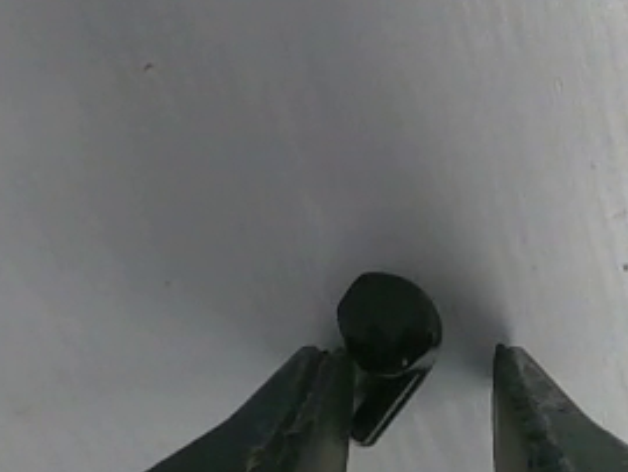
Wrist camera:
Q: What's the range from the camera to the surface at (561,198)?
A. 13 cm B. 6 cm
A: A. 13 cm
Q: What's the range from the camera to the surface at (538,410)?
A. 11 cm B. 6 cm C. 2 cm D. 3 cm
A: A. 11 cm
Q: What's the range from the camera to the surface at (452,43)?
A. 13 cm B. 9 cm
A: A. 13 cm
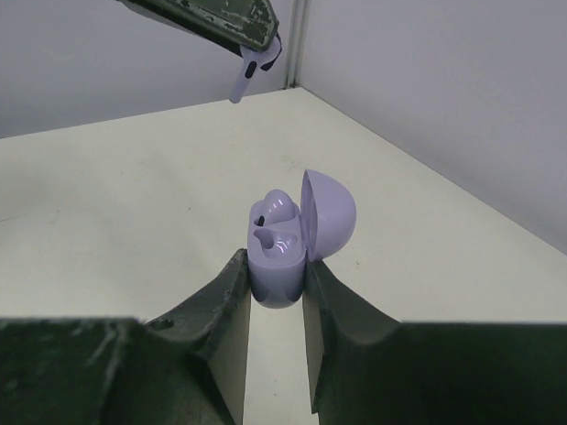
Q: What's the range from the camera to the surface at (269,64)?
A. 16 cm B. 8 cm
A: A. 16 cm
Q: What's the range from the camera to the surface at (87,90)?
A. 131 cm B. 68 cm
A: B. 68 cm
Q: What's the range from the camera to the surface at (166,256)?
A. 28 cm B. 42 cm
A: B. 42 cm
